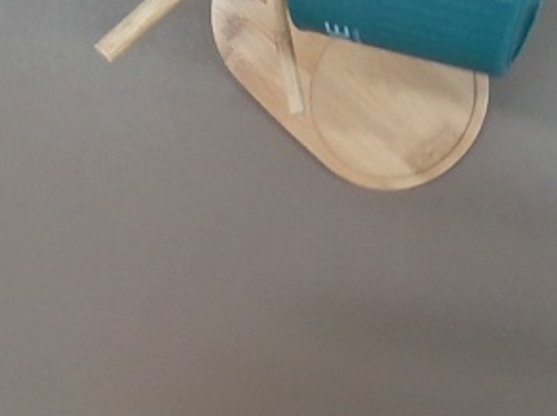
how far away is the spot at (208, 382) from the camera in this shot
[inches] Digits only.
23.1
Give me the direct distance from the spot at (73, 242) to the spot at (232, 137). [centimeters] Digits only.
14.8
